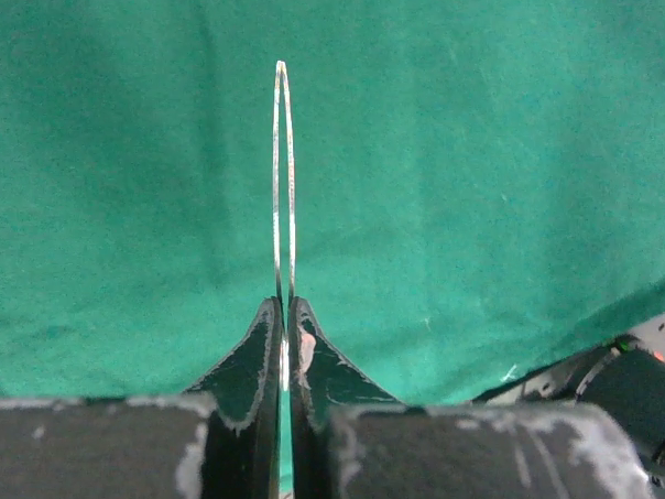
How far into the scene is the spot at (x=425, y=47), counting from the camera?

About 0.179 metres

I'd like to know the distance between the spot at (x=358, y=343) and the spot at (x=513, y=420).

About 0.201 metres

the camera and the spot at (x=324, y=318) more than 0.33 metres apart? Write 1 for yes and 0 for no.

0

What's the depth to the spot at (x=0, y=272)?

About 0.146 metres

